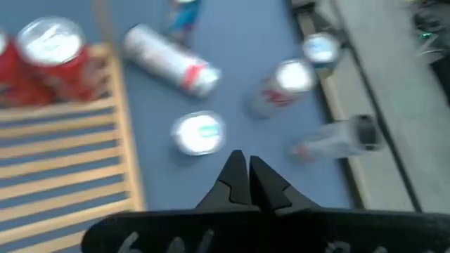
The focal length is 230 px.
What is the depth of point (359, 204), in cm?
44.1
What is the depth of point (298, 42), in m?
0.527
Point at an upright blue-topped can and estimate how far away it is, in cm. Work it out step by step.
Position in the image: (199, 132)
Endpoints: (194, 112), (203, 155)
Apparent span = √((203 - 194)² + (155 - 112)²) = 44 px
Real span ≈ 4.9 cm
Depth = focal length · real span / apparent span = 230 · 4.9 / 44 = 25.6 cm
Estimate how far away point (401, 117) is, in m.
1.814
